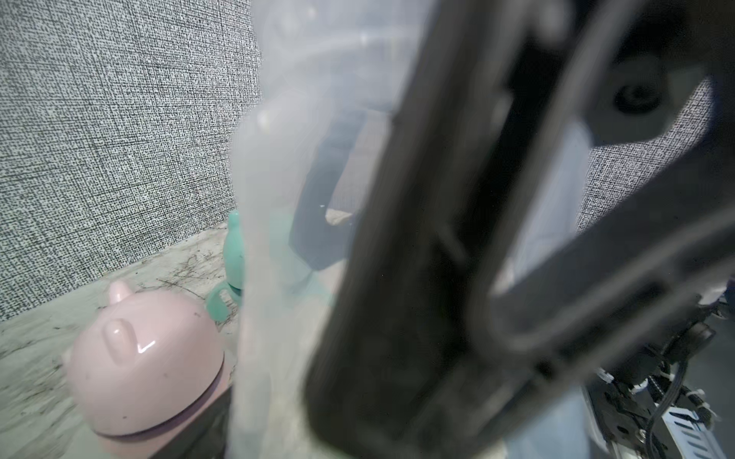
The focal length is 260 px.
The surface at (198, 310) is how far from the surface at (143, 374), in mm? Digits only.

41

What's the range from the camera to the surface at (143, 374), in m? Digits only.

0.130

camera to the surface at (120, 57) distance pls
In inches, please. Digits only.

15.5

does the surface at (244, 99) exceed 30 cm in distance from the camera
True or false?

true

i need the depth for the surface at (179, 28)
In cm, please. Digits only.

44.9

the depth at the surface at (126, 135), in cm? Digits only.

42.5

